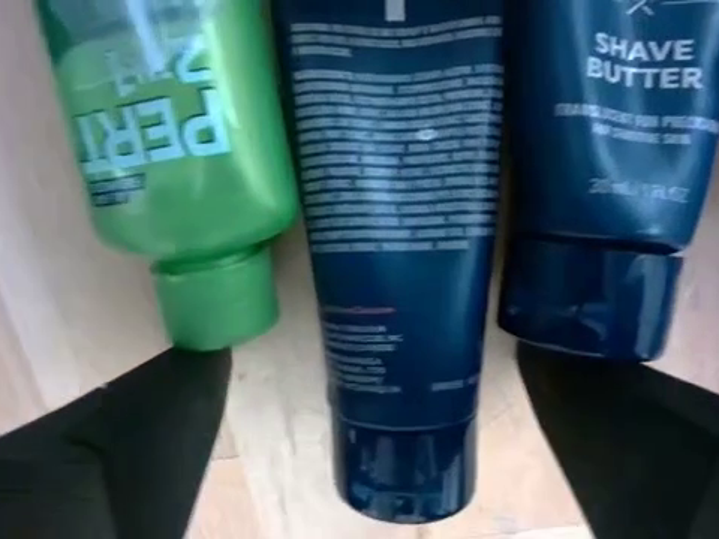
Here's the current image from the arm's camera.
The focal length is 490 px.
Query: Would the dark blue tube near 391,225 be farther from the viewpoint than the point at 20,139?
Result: no
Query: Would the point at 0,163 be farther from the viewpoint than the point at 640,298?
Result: yes
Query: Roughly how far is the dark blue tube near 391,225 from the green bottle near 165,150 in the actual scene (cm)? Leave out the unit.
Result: 3.7
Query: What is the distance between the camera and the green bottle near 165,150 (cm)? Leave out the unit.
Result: 7.5
